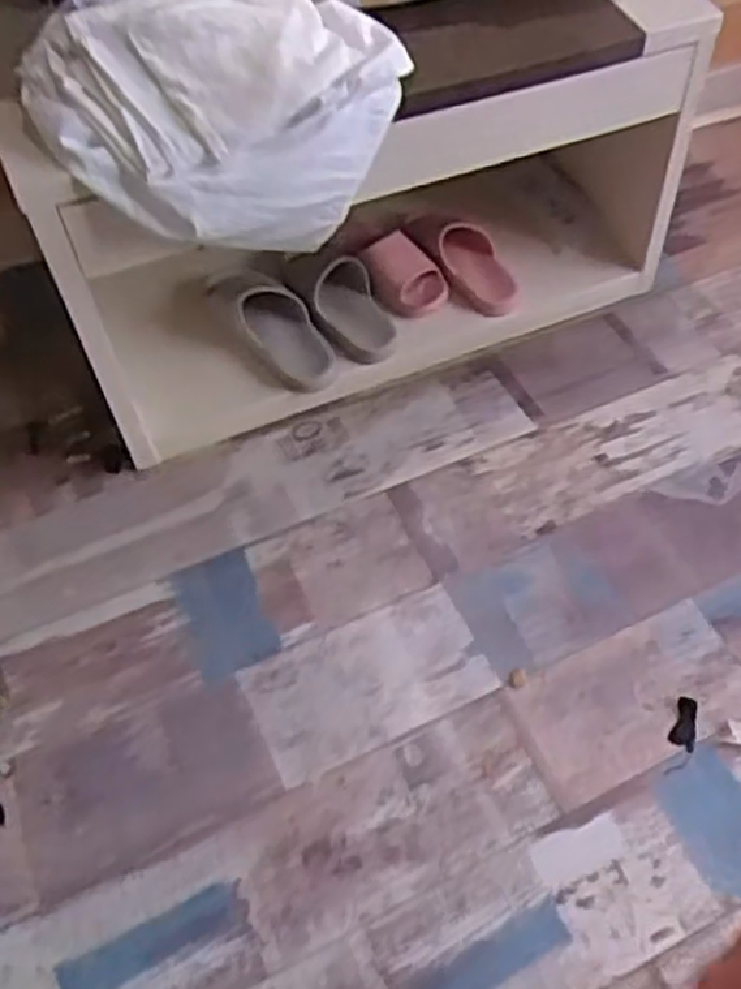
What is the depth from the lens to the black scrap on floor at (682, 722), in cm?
118.5
